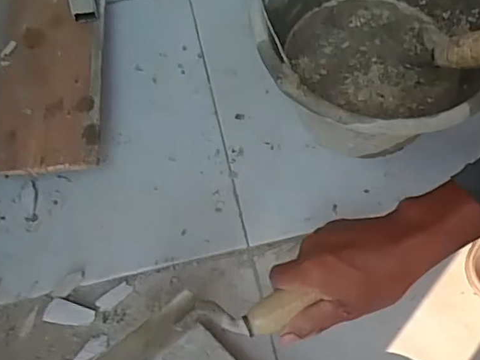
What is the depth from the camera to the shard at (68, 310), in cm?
54.4
